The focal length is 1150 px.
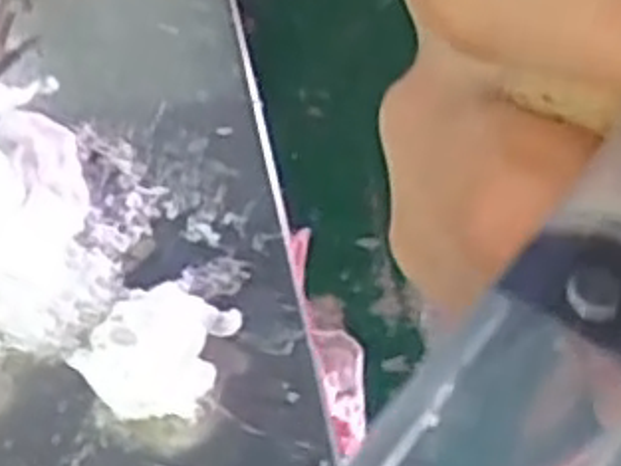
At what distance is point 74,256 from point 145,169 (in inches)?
2.03

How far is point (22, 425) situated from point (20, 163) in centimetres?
9.3

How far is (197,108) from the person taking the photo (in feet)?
1.616

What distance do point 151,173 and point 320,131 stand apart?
984 millimetres

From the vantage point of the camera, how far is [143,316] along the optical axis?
39.3 cm

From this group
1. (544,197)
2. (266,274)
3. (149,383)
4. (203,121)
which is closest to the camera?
(544,197)

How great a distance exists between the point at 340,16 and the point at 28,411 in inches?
47.68

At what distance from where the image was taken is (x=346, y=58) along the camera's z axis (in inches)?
61.67

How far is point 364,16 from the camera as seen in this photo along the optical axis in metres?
1.532

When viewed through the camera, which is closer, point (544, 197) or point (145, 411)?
point (544, 197)

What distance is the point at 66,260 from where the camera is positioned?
1.422 feet

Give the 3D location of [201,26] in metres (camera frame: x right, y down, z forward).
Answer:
(-0.050, -0.093, 0.518)

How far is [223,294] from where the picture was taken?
0.432 metres

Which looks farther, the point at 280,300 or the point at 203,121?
the point at 203,121

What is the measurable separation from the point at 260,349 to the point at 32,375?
3.26 inches

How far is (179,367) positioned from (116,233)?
72 mm

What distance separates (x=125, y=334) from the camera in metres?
0.387

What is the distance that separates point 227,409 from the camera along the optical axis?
40.2 centimetres

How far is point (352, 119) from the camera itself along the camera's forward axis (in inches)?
57.27

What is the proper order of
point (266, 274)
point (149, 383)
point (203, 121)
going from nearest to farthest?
point (149, 383), point (266, 274), point (203, 121)

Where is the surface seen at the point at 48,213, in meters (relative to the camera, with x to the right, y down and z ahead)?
(-0.097, -0.007, 0.420)

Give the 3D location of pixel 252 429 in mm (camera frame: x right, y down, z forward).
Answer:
(-20, 68, 397)
